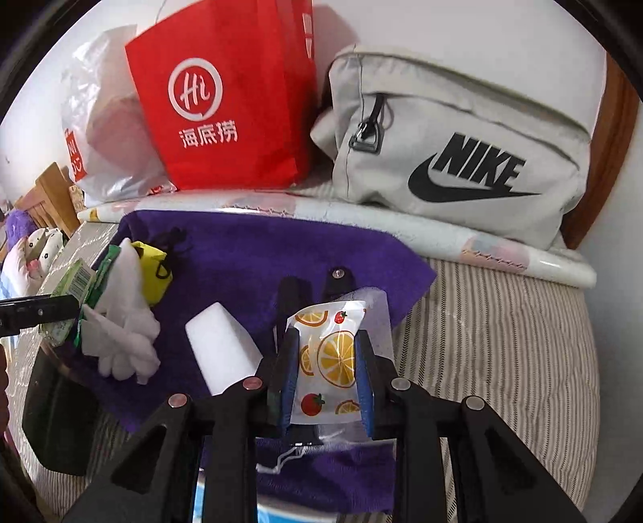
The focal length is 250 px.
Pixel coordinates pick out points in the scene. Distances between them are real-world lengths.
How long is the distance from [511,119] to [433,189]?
0.391ft

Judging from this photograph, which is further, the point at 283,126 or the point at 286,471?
the point at 283,126

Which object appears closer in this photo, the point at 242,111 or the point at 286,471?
the point at 286,471

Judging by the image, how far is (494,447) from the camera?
46mm

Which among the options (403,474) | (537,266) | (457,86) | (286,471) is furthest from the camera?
(537,266)

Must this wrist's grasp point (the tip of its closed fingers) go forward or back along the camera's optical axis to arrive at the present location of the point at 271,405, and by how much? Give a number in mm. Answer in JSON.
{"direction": "back", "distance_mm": 60}

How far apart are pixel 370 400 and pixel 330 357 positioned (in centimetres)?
4.6

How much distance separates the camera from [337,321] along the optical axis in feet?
0.41

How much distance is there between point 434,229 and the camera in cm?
21.4

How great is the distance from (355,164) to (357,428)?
224 mm

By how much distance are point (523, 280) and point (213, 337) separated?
0.30 m

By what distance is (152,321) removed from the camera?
16.6 cm

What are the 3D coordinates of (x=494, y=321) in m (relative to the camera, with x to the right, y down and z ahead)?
(0.156, 0.045, 0.191)

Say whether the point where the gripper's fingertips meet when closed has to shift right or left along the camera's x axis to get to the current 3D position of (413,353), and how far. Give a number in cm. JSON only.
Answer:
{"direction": "right", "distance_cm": 6.7}

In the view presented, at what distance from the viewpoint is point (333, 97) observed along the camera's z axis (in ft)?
0.71

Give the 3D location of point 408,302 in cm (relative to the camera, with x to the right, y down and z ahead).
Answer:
(5.8, 2.0, 16.9)

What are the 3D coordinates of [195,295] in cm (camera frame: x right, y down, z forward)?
(-12.6, 2.1, 21.4)

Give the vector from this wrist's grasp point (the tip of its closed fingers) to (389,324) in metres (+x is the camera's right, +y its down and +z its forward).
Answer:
(0.038, -0.004, 0.021)

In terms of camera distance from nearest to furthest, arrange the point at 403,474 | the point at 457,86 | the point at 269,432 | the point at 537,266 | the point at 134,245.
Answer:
the point at 403,474, the point at 269,432, the point at 457,86, the point at 537,266, the point at 134,245

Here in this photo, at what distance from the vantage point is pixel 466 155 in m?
0.18

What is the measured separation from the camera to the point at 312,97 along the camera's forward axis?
254mm

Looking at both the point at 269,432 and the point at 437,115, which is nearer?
the point at 269,432

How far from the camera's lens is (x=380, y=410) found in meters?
0.07

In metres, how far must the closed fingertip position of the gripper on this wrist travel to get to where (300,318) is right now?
0.02

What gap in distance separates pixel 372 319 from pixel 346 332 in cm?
4.0

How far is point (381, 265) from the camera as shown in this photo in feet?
0.64

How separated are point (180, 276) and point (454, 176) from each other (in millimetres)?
289
